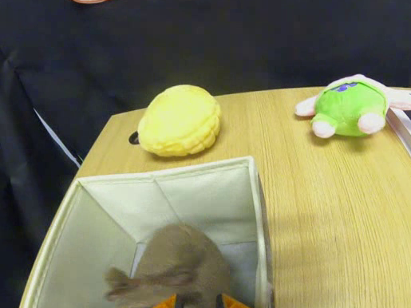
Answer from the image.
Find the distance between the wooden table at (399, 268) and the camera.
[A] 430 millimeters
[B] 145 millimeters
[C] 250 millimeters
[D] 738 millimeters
[C]
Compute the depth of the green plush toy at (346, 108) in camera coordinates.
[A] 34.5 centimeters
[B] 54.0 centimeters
[A]
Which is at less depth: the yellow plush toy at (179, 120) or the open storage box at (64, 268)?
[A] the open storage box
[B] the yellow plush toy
[A]
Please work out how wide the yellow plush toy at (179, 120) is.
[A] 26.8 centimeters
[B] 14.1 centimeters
[B]
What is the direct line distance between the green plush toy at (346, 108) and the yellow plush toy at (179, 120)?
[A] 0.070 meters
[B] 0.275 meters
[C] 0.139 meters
[B]
